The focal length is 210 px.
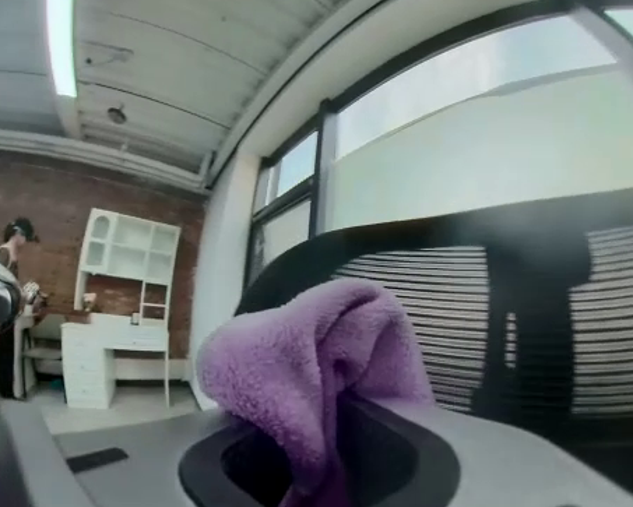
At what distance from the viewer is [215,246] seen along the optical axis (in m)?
1.860

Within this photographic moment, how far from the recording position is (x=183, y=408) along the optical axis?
1559 mm

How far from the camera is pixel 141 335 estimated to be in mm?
1580

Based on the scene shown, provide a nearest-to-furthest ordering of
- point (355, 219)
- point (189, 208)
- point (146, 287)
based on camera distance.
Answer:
point (355, 219), point (146, 287), point (189, 208)

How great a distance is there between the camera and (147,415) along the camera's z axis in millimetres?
1271

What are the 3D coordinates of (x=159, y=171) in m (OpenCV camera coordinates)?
(-1.868, -1.050, 2.202)

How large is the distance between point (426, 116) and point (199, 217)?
2.834m

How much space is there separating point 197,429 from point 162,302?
277.9cm

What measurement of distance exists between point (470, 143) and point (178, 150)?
3.059 meters

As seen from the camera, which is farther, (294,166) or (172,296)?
(172,296)

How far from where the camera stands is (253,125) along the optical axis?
5.958ft

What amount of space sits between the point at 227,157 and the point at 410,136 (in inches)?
82.00

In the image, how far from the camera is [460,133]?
2.438ft

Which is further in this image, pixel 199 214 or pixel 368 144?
pixel 199 214

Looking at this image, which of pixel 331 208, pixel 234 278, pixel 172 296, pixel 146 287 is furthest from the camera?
pixel 172 296

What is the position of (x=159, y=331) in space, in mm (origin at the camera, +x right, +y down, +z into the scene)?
(-1629, 752, 1797)

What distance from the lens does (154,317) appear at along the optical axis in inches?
80.66

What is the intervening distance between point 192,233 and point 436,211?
2.854 m

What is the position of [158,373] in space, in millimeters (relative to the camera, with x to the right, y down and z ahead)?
(-1956, 1389, 1966)

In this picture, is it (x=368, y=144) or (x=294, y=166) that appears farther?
(x=294, y=166)

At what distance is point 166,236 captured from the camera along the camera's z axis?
7.414ft

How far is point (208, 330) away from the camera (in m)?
1.619

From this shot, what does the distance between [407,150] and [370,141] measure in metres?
0.265
